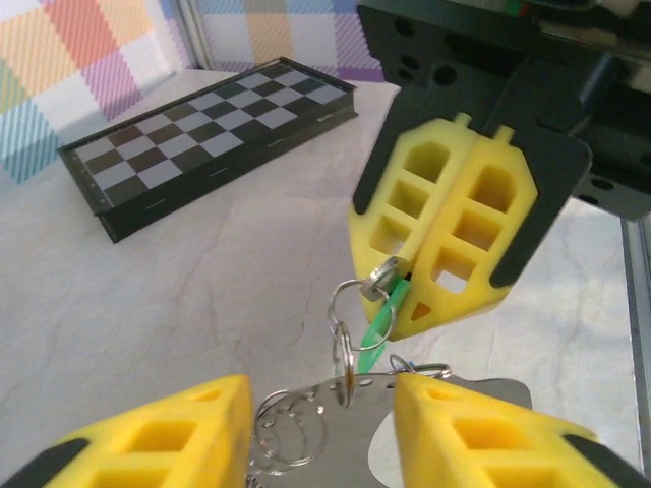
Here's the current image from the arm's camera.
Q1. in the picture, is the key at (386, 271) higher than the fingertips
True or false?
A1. True.

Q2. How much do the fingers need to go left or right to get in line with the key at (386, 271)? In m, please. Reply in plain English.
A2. Looks like 0.018 m right.

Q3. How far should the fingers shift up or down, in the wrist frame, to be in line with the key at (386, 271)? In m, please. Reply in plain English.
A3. 0.016 m up.

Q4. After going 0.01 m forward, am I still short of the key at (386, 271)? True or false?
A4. true

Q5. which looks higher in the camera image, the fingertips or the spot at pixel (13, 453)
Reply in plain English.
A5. In the camera image, the fingertips appear higher than the spot at pixel (13, 453).

